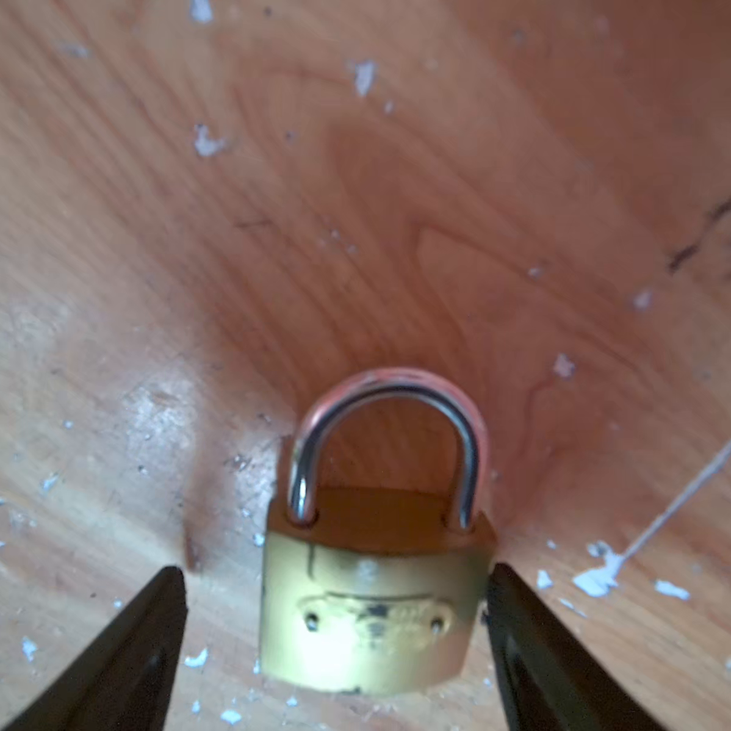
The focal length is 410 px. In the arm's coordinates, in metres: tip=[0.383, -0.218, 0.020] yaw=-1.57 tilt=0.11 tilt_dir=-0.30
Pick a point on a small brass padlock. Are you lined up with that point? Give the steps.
Small brass padlock: pixel (374, 620)
Spot straight below the gripper: (327, 589)
Error right in the image ≈ 0.009 m
Error up in the image ≈ 0.004 m
Image right, in the arm's axes = (cos(yaw), sin(yaw)) = (cos(-1.57), sin(-1.57)) = (0.001, -1.000)
Image up, in the arm's axes = (-sin(yaw), cos(yaw)) = (1.000, 0.001)
Move = error right × image right + error up × image up = 0.009 × (0.001, -1.000) + 0.004 × (1.000, 0.001) = (0.004, -0.009) m
New position = tip + move = (0.383, -0.218) + (0.004, -0.009) = (0.387, -0.227) m
Distance to move = √(0.004² + (-0.009)²) = 0.010 m
Lined up (within 0.02 m)? 0.010 < 0.02, so yes
